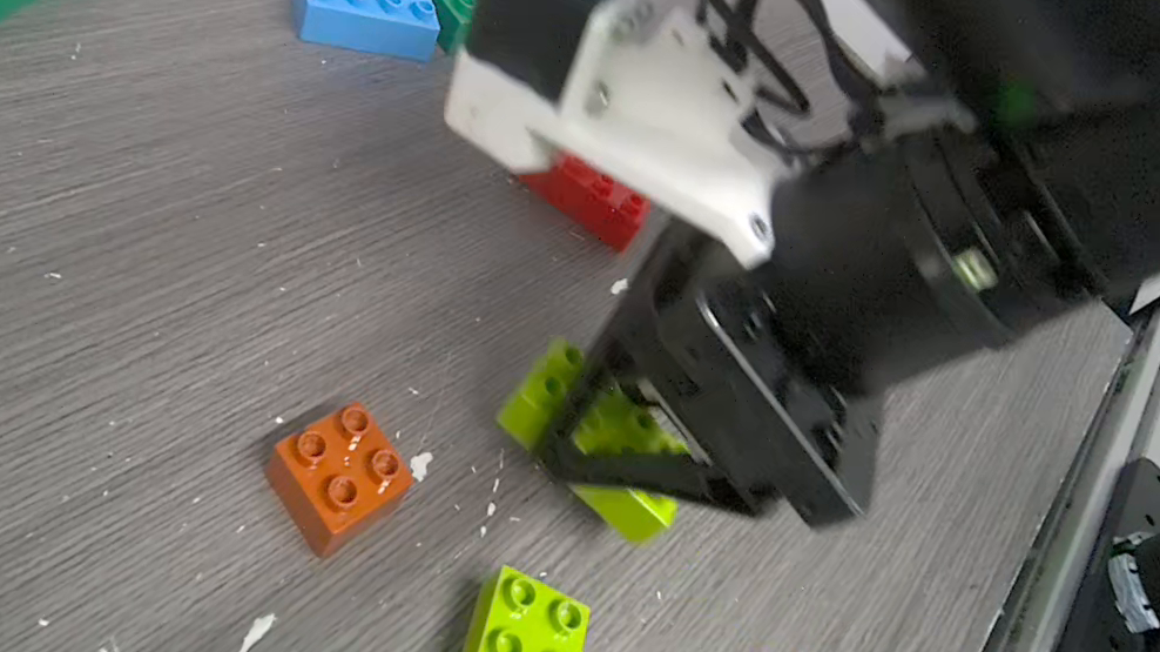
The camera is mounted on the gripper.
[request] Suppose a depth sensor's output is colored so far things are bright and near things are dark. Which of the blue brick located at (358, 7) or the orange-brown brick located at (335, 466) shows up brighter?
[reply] The blue brick.
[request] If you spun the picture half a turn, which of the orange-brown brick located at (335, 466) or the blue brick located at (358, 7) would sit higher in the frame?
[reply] The orange-brown brick.
